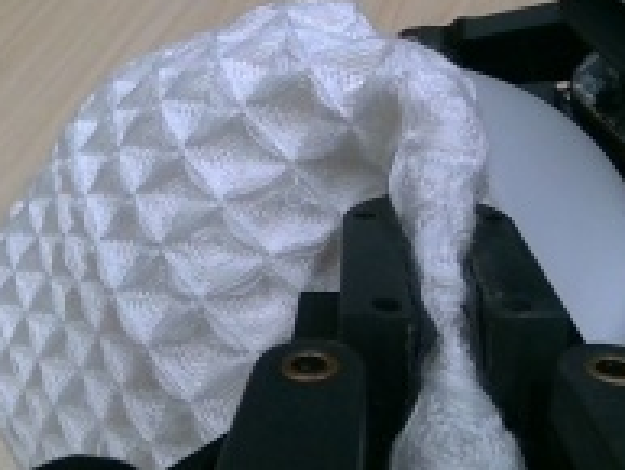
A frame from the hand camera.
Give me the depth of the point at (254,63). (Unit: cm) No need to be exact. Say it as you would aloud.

Twelve centimetres

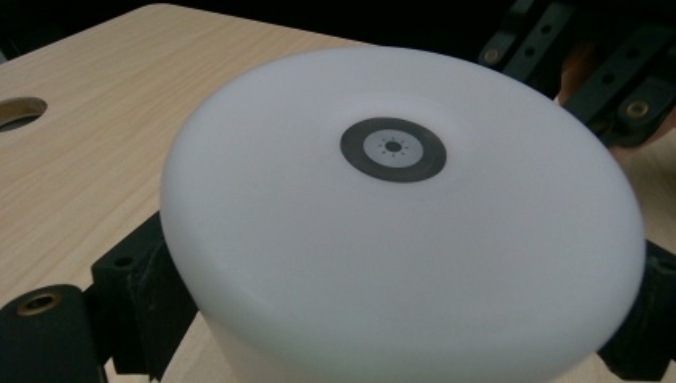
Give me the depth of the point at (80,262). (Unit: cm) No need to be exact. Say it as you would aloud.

Eighteen centimetres

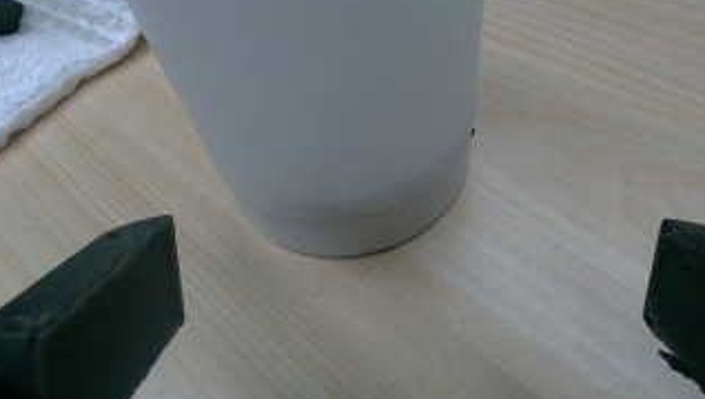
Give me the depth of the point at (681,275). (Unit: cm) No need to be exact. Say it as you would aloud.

Eight centimetres

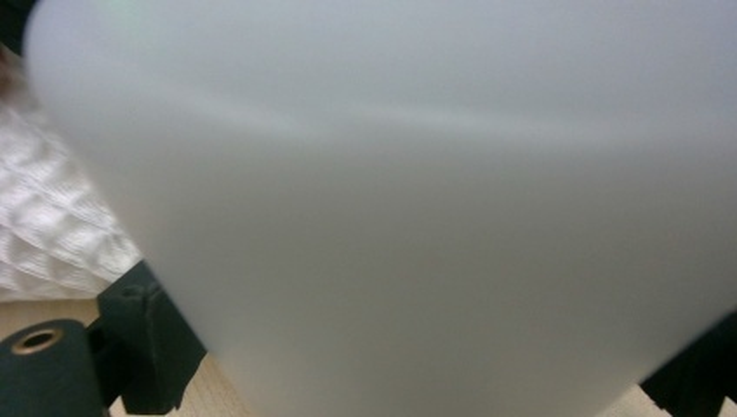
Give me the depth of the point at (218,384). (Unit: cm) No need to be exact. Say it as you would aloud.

Eleven centimetres

